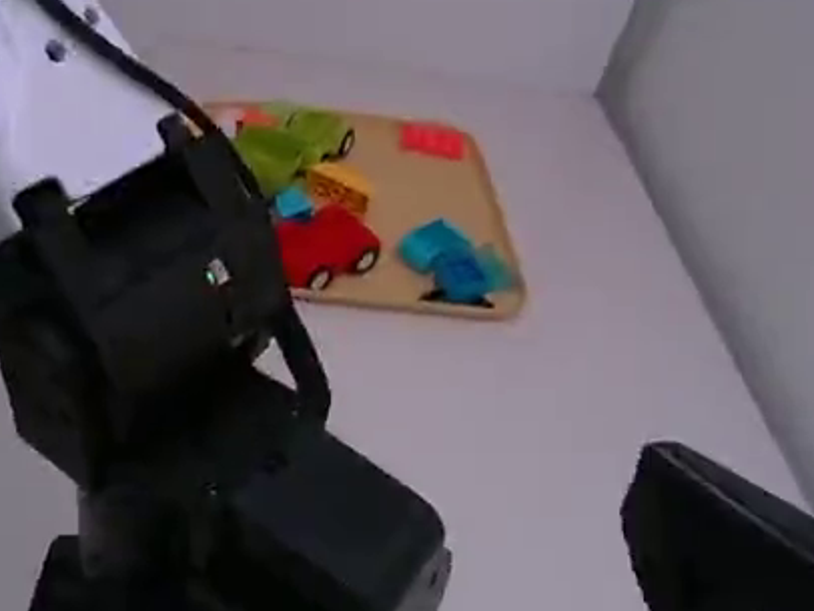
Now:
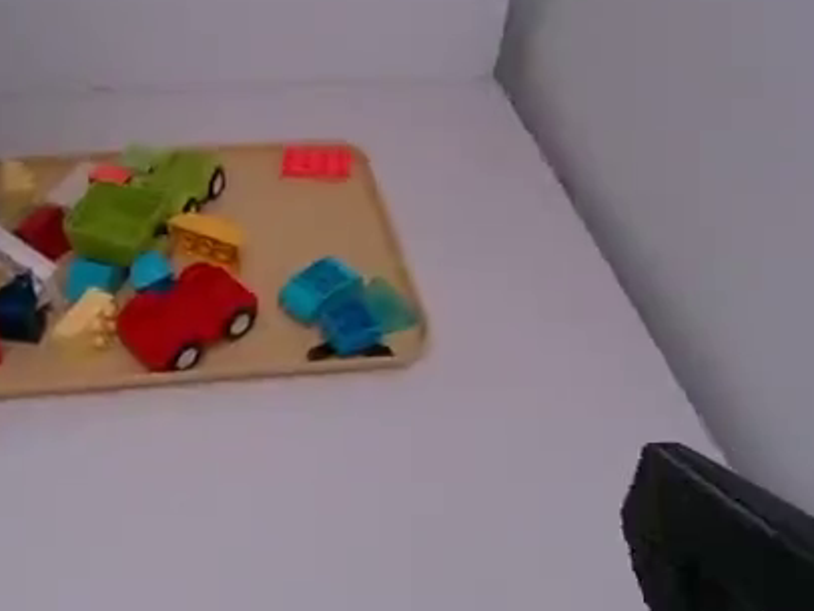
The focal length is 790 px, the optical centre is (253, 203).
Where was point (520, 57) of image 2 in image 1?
[624, 81]
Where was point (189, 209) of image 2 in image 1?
[324, 160]
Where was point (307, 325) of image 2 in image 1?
[422, 272]
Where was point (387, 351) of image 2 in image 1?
[490, 305]
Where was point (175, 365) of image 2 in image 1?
[310, 285]
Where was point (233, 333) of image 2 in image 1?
[359, 268]
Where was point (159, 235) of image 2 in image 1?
[298, 177]
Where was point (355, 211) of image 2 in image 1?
[466, 188]
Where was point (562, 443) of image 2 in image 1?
[636, 406]
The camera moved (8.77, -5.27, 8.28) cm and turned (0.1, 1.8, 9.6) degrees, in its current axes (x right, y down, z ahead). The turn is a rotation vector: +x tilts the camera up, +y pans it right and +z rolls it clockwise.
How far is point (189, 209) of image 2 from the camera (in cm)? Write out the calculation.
In image 1: (324, 160)
Lens distortion: small
Without the rotation = (324, 160) rotated by (-0.1, -1.8, -9.6) degrees = (291, 152)
Parallax in x = 291 − 189 = 102 px
Pixels from centre = 291 − 253 = 38 px
Depth = (focal length × move right − pixels from centre × move ahead) / parallax = (790 × 8.77 − 38 × 8.28) / 102 = (6928.3 − 314.64) / 102 = 6613.66 / 102 = 64.8 cm
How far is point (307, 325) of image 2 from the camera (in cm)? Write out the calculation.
In image 1: (422, 272)
Lens distortion: small
Without the rotation = (422, 272) rotated by (-0.1, -1.8, -9.6) degrees = (406, 246)
Parallax in x = 406 − 307 = 99 px
Pixels from centre = 406 − 253 = 153 px
Depth = (focal length × move right − pixels from centre × move ahead) / parallax = (790 × 8.77 − 153 × 8.28) / 99 = (6928.3 − 1266.84) / 99 = 5661.46 / 99 = 57.2 cm
